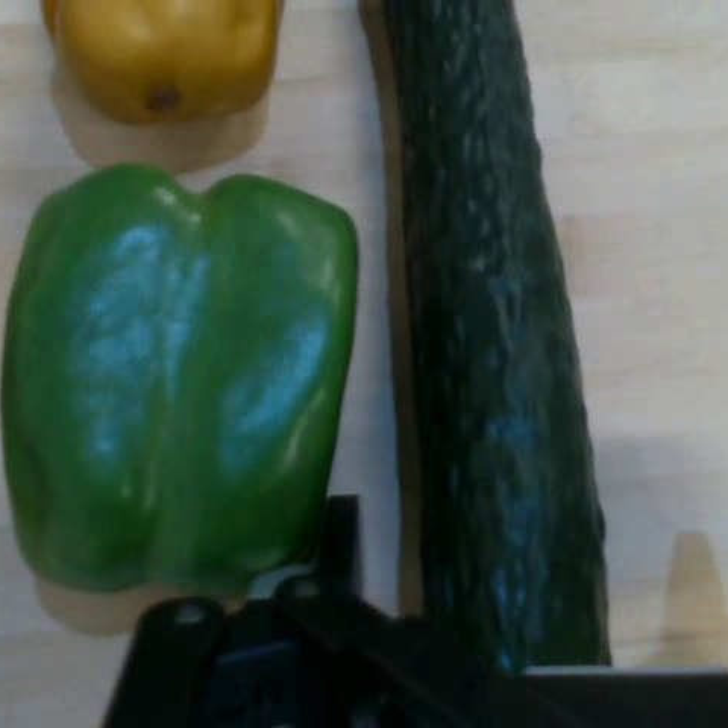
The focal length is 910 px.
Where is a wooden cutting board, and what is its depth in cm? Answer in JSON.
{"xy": [702, 125], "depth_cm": 26.1}
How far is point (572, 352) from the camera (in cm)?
20.2
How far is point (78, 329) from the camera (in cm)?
15.3
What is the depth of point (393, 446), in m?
0.224
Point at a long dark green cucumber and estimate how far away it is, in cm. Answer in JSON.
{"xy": [513, 567], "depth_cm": 17.6}
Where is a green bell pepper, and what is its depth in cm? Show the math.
Position in the image: (179, 322)
Opposite edges: (157, 579), (192, 193)
Apparent size = sqrt((192 - 157)^2 + (579 - 193)^2) = 388 px
Real size: about 6.8 cm
Distance = focal length * real size / apparent size = 910 * 6.8 / 388 = 15.9 cm
